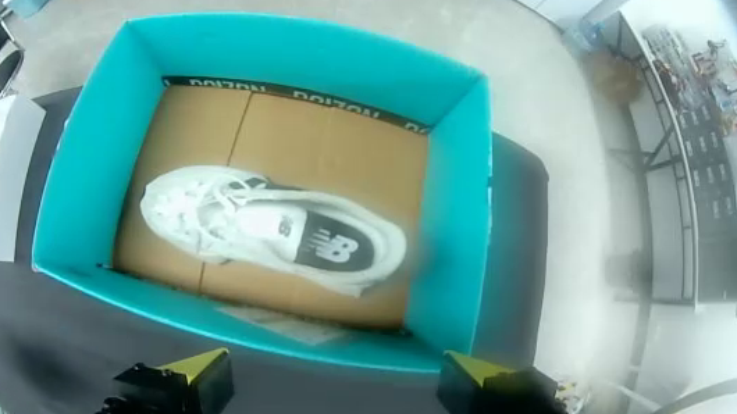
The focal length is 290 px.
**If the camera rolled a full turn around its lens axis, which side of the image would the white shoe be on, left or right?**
left

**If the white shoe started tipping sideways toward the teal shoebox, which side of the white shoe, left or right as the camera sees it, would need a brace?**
right

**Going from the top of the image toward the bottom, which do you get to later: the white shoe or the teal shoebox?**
the white shoe

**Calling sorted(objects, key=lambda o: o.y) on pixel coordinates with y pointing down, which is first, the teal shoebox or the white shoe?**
the teal shoebox

